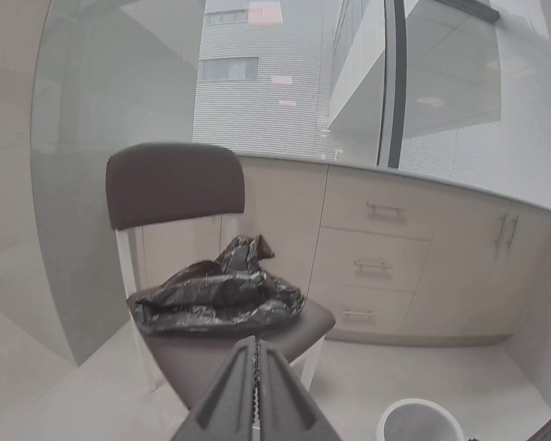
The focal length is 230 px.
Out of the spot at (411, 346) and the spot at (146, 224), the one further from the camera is the spot at (411, 346).
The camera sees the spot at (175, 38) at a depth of 940 millimeters.
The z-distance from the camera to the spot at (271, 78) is 1308 millimeters.
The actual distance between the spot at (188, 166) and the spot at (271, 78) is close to 1084 millimeters.
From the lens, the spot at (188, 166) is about 552 millimeters away.
